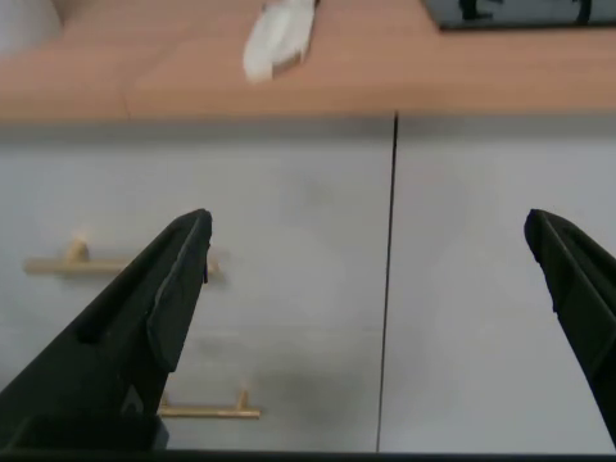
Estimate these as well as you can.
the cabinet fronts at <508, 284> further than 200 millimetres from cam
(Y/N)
Y
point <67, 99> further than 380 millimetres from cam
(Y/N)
N
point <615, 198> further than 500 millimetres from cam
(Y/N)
N
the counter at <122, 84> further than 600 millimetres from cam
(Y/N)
N
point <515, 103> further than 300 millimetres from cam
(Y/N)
N
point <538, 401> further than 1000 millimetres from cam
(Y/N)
N
